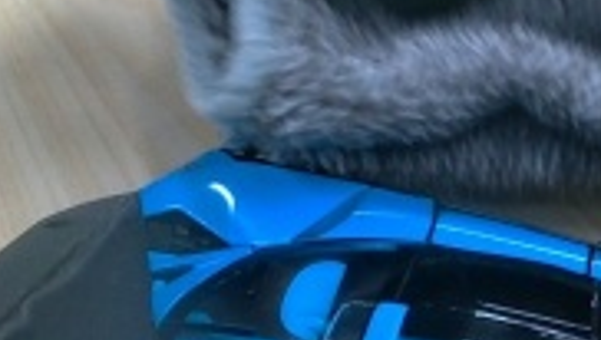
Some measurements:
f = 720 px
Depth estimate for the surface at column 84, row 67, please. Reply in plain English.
177 mm, roughly.
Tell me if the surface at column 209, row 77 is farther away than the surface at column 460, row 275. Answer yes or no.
Yes
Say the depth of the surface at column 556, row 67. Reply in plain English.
Estimated at 111 mm.
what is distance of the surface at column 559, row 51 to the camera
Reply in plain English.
Somewhere near 111 mm.
